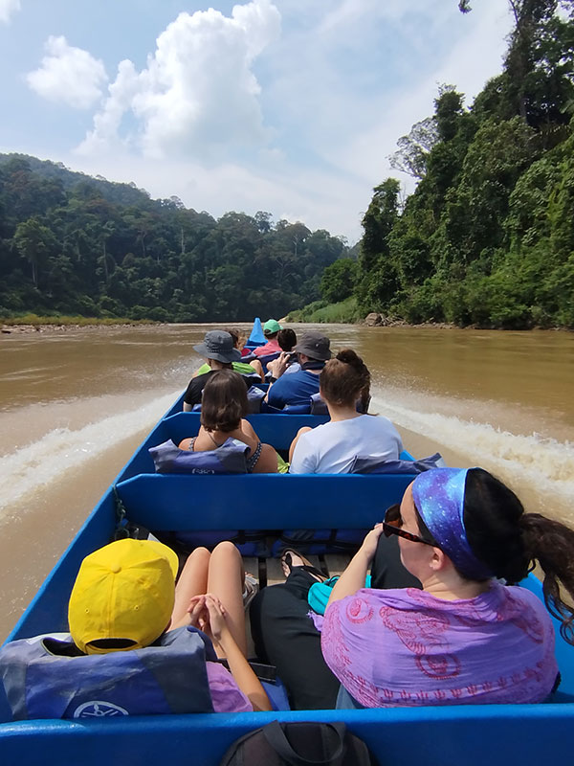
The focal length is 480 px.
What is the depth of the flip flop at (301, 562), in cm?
198.2
